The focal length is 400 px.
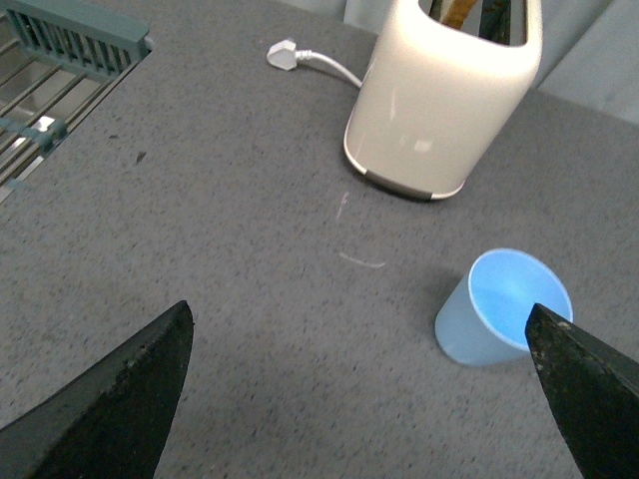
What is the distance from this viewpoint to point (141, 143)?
1.302 feet

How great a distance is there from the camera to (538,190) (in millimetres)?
463

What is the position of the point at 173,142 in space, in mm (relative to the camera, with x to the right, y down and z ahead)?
(-149, -105, 405)

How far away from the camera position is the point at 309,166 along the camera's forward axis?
0.417 m

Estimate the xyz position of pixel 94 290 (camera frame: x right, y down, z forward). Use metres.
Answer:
(-0.176, 0.036, 0.310)

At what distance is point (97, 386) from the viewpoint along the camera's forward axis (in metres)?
0.069

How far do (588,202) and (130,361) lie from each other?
0.534 m

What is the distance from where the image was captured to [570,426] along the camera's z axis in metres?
0.086

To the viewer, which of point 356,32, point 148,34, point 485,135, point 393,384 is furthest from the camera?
point 356,32

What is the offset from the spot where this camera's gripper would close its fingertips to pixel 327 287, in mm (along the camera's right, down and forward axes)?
(-3, 18, 245)

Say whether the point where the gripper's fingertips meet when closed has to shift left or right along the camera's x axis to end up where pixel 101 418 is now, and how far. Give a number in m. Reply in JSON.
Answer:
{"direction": "left", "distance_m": 0.046}

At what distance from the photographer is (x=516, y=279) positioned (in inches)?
12.38

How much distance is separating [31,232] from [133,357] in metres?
0.324

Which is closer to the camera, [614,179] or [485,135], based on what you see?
[485,135]

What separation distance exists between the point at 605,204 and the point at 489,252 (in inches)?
11.20

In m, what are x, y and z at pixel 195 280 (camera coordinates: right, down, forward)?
(-0.102, 0.029, 0.329)

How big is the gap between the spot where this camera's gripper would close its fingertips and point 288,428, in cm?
21.6

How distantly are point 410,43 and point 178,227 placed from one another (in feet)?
0.795

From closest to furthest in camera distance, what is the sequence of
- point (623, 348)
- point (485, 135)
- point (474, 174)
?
point (485, 135)
point (623, 348)
point (474, 174)

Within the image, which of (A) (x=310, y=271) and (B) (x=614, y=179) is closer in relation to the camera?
(A) (x=310, y=271)

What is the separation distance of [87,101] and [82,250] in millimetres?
194

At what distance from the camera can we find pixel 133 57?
0.489 m

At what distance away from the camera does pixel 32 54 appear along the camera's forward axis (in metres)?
0.516

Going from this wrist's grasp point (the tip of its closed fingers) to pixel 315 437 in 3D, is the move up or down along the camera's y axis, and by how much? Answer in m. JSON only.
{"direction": "down", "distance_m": 0.119}

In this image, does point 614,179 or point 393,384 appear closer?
point 393,384

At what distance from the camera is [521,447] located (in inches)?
11.99

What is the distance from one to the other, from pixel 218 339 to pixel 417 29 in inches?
10.91
